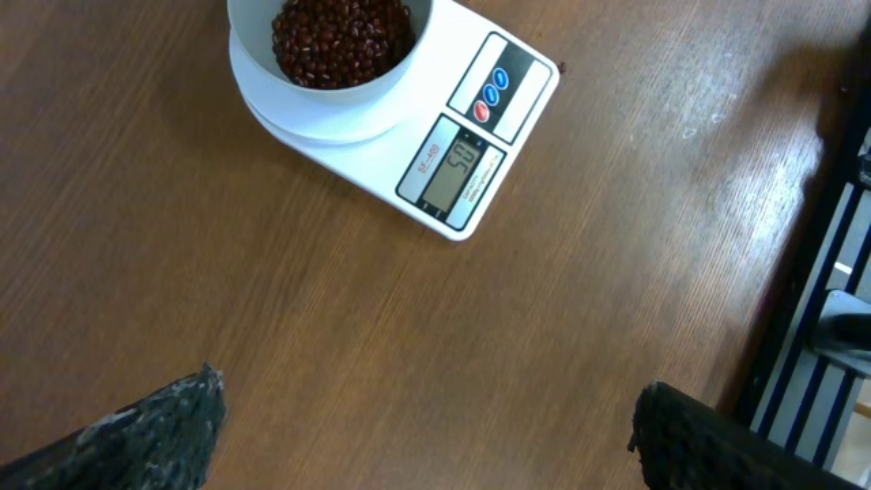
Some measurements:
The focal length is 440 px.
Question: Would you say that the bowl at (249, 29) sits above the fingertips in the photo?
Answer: yes

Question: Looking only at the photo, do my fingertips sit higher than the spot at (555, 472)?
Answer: yes

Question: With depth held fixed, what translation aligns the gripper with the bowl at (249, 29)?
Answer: left by 0.113 m, up by 0.073 m

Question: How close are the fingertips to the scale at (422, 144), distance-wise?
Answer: approx. 0.241 m

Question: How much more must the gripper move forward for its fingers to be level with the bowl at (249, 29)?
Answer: approx. 0.227 m

